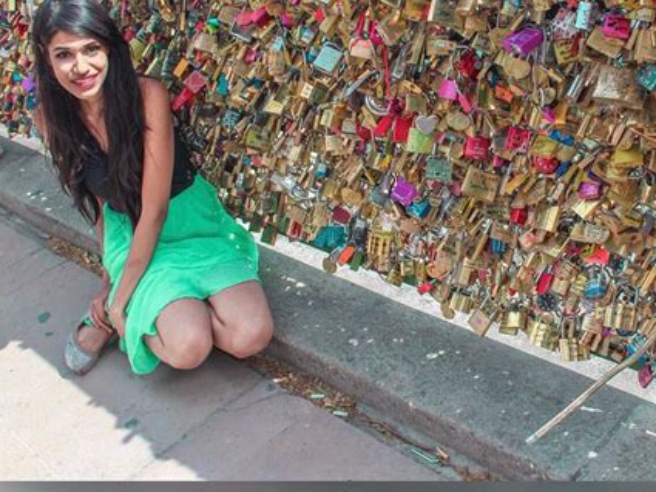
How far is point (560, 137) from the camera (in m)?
2.267
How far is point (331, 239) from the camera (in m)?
3.125
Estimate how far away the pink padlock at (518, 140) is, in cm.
235.4
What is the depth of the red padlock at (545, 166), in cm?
232.5
